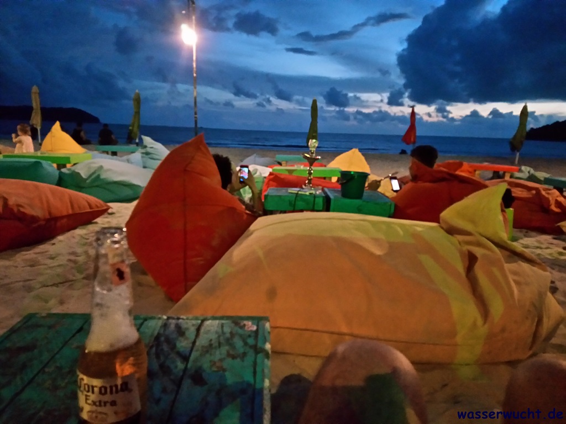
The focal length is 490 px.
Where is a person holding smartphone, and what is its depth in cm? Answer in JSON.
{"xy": [239, 183], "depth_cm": 371.0}
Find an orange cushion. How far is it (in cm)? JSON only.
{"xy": [185, 218], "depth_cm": 245.7}
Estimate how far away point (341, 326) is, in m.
2.093
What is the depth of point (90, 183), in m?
4.903
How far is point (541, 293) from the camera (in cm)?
226.8
